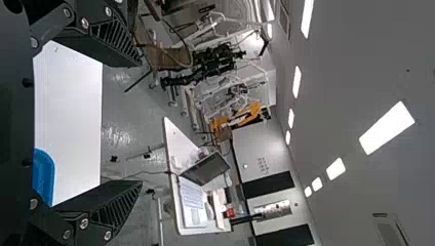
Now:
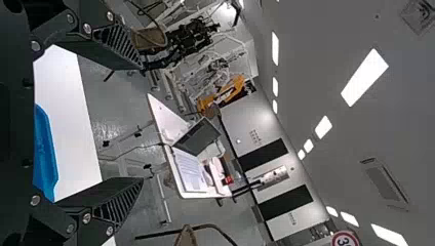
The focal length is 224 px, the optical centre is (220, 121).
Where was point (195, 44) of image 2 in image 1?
[219, 67]
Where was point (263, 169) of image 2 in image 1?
[265, 199]
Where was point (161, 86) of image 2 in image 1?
[179, 102]
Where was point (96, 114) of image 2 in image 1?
[111, 122]
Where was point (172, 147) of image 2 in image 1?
[179, 176]
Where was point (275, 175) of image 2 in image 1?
[277, 208]
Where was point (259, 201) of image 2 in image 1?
[256, 232]
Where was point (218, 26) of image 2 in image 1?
[244, 53]
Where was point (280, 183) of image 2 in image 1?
[281, 218]
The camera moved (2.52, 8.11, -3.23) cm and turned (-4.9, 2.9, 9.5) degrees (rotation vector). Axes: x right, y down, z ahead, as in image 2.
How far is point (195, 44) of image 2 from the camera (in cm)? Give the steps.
Match in image 1: (219, 67)
Lens distortion: small
Corrected for the turn = (219, 67) rotated by (4.9, -2.9, -9.5) degrees = (197, 48)
Shift in y = 48 - 44 = 4 px, too small to triangulate
Depth by eye ≈ 332.7 cm
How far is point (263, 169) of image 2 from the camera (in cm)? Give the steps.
Match in image 1: (265, 199)
Lens distortion: small
Corrected for the turn = (265, 199) rotated by (4.9, -2.9, -9.5) degrees = (263, 170)
Shift in y = 170 - 169 = 1 px, too small to triangulate
Depth by eye ≈ 803.6 cm
